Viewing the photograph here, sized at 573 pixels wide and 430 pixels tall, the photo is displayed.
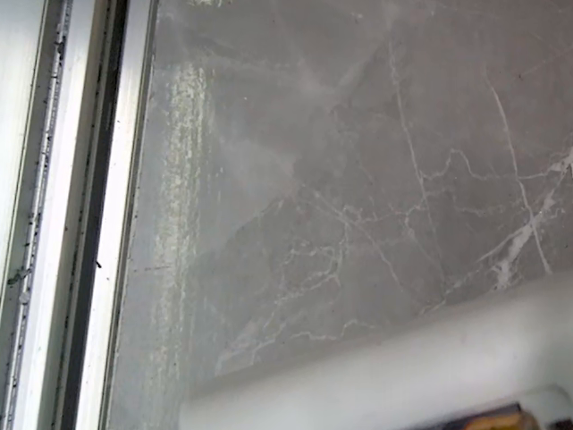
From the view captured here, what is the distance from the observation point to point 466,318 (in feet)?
0.338

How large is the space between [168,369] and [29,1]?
0.502 feet

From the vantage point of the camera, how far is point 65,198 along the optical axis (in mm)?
284

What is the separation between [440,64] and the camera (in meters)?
0.276

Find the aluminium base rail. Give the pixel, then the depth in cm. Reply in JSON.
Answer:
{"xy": [10, 194], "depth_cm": 28.4}

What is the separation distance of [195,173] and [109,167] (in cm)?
3.5

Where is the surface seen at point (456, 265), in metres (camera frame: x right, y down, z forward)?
(0.078, 0.022, 0.271)

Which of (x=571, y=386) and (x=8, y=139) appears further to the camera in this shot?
(x=8, y=139)

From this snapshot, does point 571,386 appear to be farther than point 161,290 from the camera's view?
No

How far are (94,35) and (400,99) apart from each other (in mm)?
130

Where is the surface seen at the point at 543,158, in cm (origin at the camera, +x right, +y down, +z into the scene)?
(12.3, -2.5, 27.1)

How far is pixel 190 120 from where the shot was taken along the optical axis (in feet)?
0.919

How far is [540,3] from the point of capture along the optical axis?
0.275 meters

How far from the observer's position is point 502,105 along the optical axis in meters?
0.273

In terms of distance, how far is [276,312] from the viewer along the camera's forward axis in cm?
27.4

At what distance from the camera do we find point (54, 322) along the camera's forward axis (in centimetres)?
28.3

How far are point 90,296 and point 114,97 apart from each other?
0.253 feet
